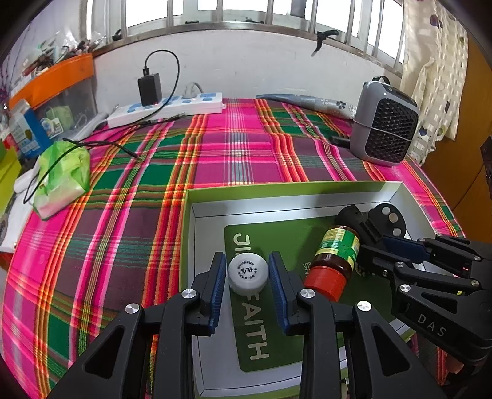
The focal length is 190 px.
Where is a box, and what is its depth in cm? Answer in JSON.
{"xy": [397, 190], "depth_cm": 17.9}
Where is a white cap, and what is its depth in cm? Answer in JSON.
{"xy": [248, 273], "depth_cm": 11.7}
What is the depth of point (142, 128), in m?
0.29
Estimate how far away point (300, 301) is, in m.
0.07
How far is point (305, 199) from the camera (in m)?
0.17
